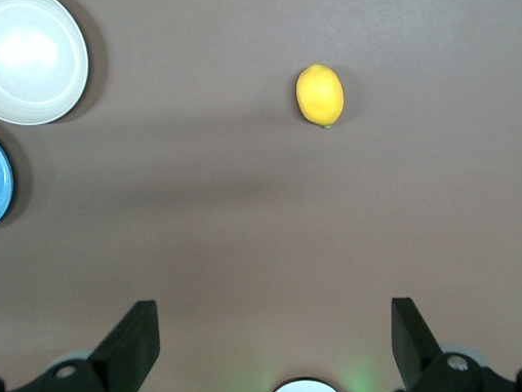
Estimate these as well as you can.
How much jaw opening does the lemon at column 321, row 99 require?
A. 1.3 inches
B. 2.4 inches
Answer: B
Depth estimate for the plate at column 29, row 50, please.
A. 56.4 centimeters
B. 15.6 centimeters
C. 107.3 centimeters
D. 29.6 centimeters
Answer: A
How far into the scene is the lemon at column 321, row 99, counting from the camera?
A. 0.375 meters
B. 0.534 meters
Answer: B
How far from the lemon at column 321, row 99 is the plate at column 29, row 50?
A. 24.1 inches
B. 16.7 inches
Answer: B
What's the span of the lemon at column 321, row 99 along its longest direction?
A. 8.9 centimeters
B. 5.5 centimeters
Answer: A
